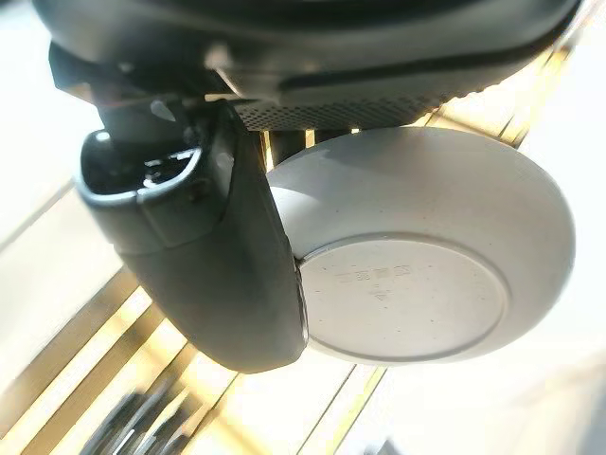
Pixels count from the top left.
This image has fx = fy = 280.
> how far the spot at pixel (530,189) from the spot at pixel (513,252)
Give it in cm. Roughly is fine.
I get 2 centimeters.
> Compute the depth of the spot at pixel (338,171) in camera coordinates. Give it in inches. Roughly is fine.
Estimated at 4 inches.
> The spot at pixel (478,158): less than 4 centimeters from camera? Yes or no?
No.
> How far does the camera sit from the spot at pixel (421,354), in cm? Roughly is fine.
Somewhere near 16 centimeters.
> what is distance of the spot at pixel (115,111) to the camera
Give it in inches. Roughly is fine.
Looks like 2 inches.
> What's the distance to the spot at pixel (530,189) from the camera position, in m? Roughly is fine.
0.10 meters from the camera.
